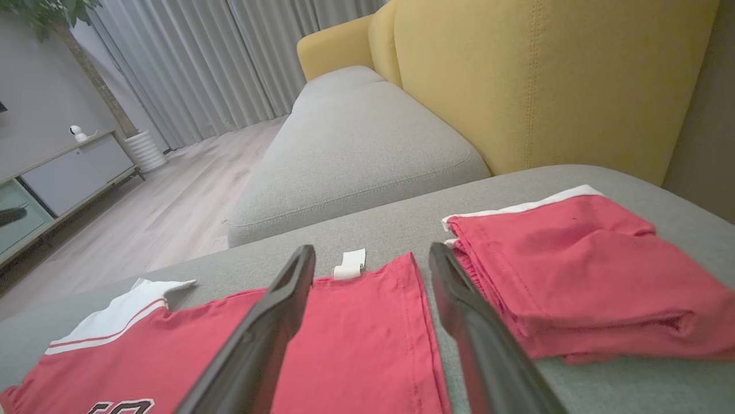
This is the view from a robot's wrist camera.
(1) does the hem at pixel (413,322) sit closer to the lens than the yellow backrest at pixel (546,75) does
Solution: Yes.
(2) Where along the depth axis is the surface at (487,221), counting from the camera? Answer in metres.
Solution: 0.242 m.
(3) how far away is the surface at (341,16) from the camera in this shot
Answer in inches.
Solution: 113.9 in.
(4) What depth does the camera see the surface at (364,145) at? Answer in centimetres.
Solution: 63.1 cm.
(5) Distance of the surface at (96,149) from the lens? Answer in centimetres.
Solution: 216.0 cm.
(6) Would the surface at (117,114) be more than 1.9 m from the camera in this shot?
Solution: Yes.
